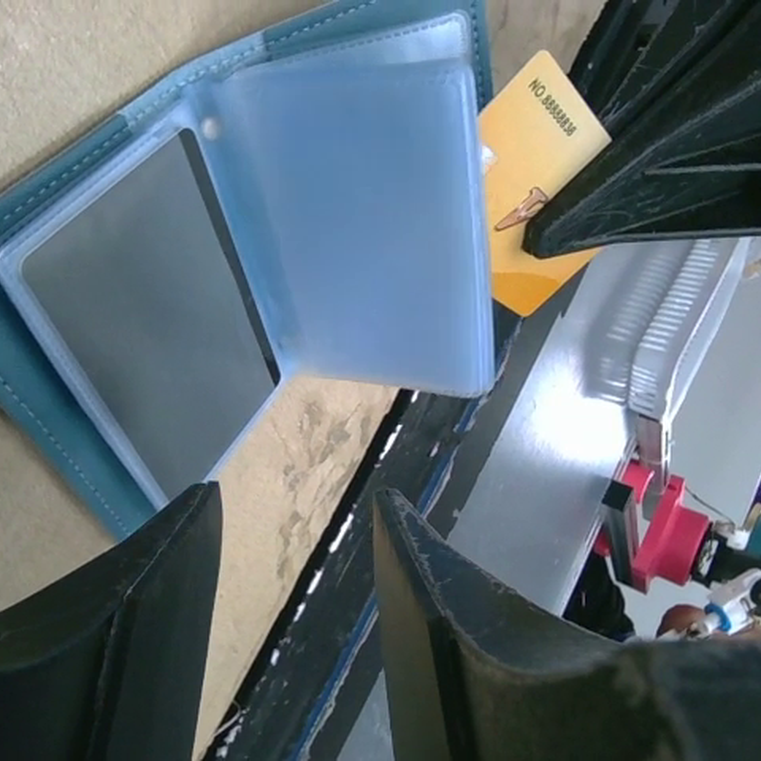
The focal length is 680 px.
The orange-gold card at (541, 133) — depth? Reply in plain English.
Answer: The picture puts the orange-gold card at (541, 133) at a depth of 17.1 centimeters.
how far is it the orange-gold card at (541, 133) to the card holder at (262, 252)
Reply in plain English.
Answer: distance from the orange-gold card at (541, 133) to the card holder at (262, 252) is roughly 7.7 centimeters
I'd like to know the width of the card holder at (262, 252). Reply in plain English.
Answer: The span of the card holder at (262, 252) from edge to edge is 9.9 centimeters.
